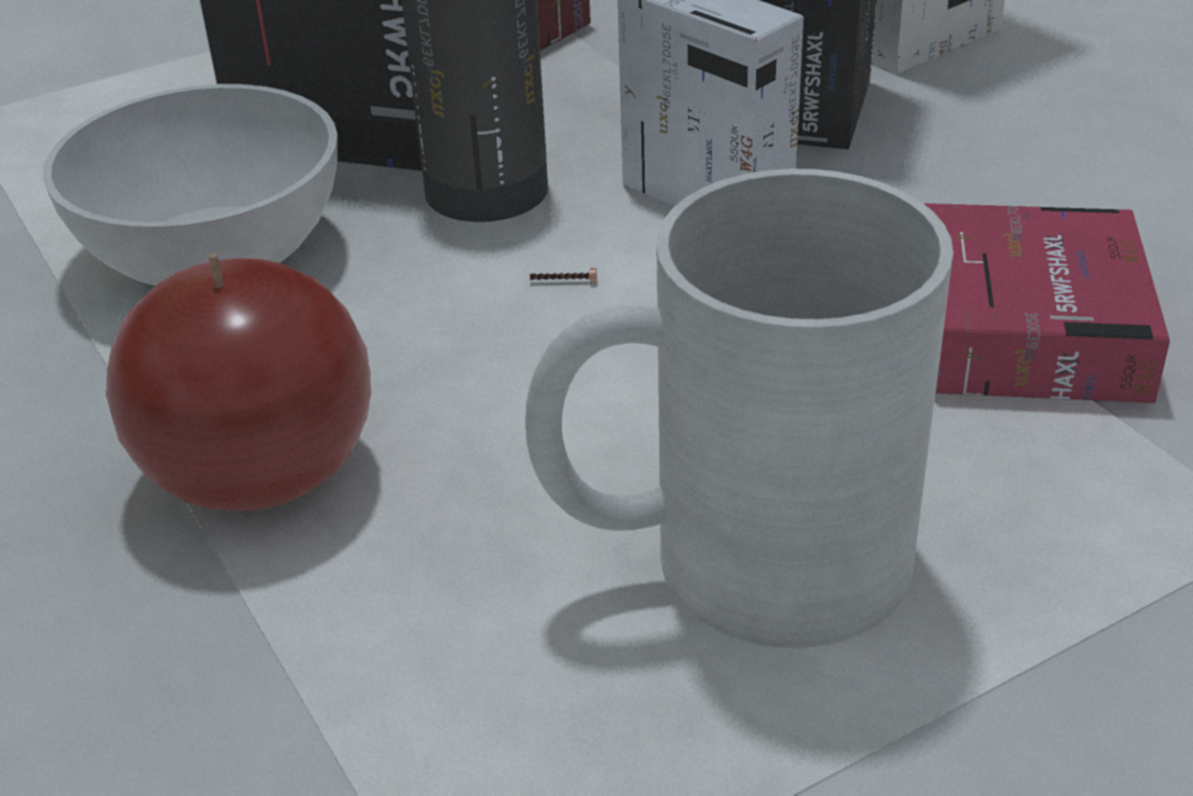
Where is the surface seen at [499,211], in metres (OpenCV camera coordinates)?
(-0.038, -0.073, 0.608)

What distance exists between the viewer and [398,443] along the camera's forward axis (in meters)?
0.50

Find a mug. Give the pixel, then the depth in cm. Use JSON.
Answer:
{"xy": [775, 402], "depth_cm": 37.6}

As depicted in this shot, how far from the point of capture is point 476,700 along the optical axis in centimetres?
41.7

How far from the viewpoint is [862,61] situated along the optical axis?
0.65 metres

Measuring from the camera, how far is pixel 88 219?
0.54 metres

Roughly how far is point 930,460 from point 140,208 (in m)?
0.32

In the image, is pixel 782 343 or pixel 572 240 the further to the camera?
pixel 572 240

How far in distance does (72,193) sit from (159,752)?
253mm

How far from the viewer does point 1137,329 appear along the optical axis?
0.49 meters

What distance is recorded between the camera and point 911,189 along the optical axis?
0.62 meters

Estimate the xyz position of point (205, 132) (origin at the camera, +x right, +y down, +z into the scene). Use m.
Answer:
(-0.155, -0.105, 0.617)

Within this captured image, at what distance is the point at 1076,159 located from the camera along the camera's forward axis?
63.4cm

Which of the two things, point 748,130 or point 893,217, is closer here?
point 893,217

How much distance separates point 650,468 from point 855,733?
0.12 m

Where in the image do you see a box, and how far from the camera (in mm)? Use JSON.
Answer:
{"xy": [1049, 305], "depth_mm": 506}

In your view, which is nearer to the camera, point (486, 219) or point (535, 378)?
point (535, 378)

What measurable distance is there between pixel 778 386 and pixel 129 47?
19.43 inches

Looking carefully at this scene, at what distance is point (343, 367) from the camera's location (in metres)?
0.45
